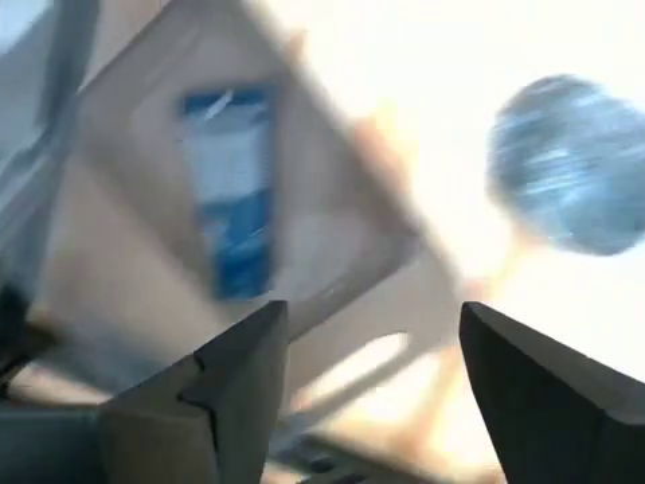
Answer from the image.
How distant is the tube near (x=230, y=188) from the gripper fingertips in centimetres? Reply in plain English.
Distance from the claw tips to the tube near (x=230, y=188) is estimated at 13.2 cm.
